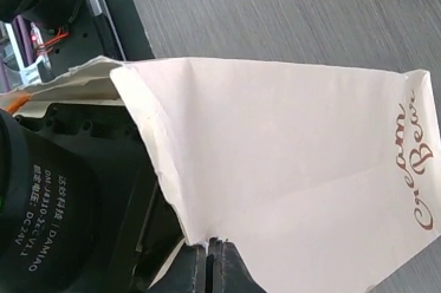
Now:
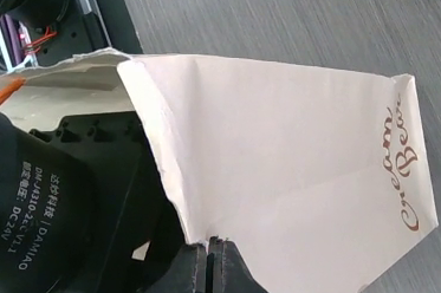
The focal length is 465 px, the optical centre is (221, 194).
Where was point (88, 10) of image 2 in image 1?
[98, 11]
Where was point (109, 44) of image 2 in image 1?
[117, 45]
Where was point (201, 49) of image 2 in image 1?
[208, 46]
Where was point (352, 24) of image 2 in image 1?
[353, 21]
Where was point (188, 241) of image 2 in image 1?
moved
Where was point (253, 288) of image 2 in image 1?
on the gripper
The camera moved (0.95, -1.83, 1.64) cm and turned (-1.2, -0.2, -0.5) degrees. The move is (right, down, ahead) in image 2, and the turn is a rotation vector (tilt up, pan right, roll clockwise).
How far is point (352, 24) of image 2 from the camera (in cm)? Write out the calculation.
Match in image 1: (353, 21)
Lens distortion: small
With the camera's turn undone = (353, 21) rotated by (1.2, 0.2, 0.5) degrees = (357, 11)
Parallax in y = 11 − 24 = -13 px
Pixels from centre = 11 − 194 = -183 px
Depth = (focal length × move down − pixels from centre × move ahead) ÷ parallax = (465 × (-1.83) − (-183) × 1.64) ÷ (-13) = (-850.95 − (-300.12)) ÷ (-13) = -550.83 ÷ (-13) = 42.4 cm
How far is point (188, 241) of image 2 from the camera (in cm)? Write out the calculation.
Match in image 1: it moved, so can't triangulate
Estimated depth ≈ 13.7 cm
